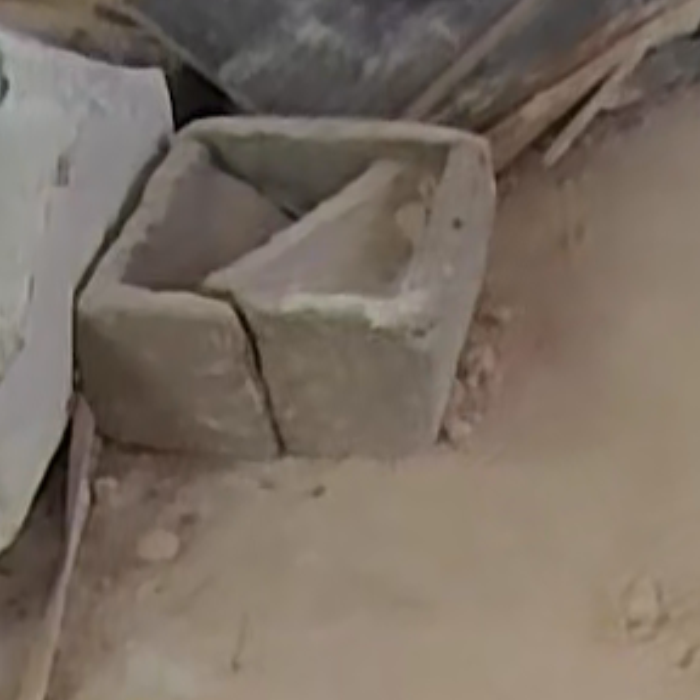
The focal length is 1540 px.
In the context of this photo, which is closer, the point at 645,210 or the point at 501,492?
the point at 501,492

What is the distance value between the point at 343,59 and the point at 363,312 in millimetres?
282

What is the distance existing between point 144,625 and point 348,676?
0.347ft

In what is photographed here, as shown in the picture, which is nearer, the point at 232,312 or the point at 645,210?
the point at 232,312

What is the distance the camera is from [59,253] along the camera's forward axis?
0.805 metres

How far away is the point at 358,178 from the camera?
900mm

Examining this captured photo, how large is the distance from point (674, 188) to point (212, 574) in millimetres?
450

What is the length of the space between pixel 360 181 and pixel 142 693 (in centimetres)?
32.9

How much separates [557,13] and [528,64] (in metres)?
0.051

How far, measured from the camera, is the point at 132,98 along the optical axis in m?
0.905

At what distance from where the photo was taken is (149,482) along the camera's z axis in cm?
83.9

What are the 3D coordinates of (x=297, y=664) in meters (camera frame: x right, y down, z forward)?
(-0.026, 0.154, 0.746)

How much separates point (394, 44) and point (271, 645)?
41.5 centimetres

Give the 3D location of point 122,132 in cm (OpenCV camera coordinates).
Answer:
(-13.1, -12.5, 90.1)

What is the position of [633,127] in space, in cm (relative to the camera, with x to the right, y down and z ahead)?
(19.5, -15.2, 109.1)

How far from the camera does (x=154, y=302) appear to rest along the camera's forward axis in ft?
2.589

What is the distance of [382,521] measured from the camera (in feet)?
2.663

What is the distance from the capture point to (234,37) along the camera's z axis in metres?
0.989

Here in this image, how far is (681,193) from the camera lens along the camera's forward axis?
104.6 cm

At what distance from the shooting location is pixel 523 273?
3.211 ft
